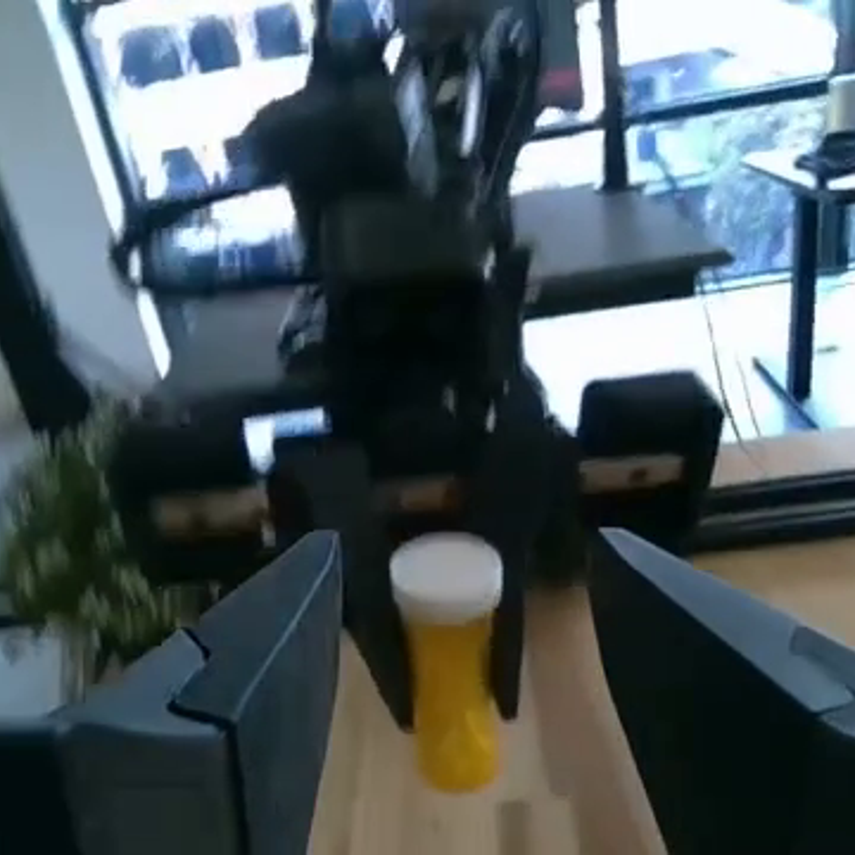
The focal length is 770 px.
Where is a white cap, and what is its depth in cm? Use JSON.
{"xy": [445, 566], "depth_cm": 18.6}
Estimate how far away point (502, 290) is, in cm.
23.5
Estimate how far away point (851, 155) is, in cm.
220.8
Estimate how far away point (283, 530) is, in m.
0.229
